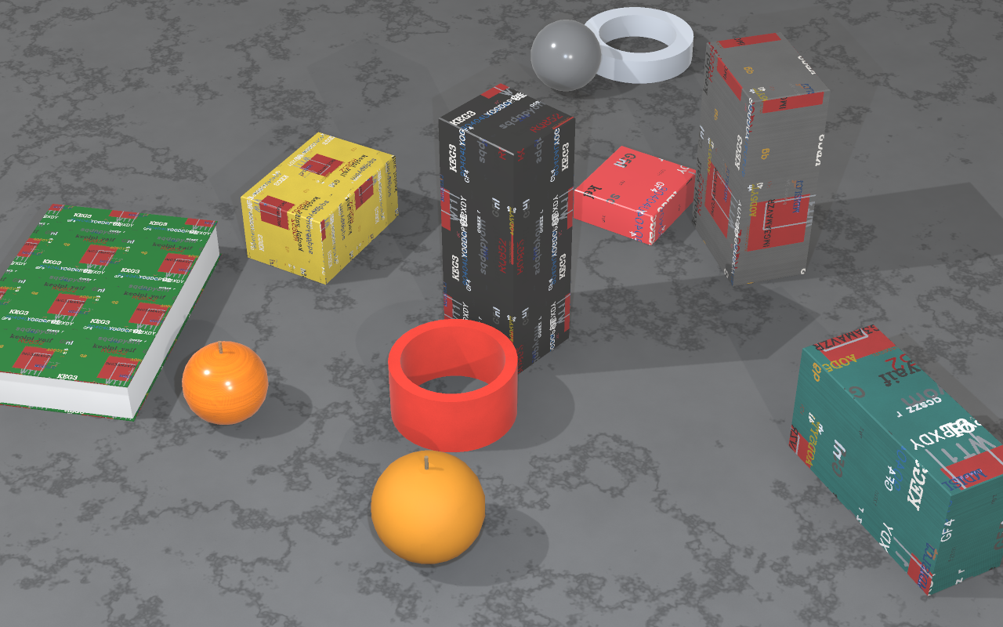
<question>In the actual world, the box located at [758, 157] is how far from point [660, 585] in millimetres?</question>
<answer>360 millimeters</answer>
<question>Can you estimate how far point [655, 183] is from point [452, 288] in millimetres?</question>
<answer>245 millimeters</answer>
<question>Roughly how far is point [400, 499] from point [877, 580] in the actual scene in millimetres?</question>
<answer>318 millimeters</answer>
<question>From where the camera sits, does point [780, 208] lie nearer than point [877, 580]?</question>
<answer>No</answer>
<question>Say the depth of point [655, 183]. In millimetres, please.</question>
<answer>1410 millimeters</answer>
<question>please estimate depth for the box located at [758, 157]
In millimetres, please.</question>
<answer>1272 millimeters</answer>
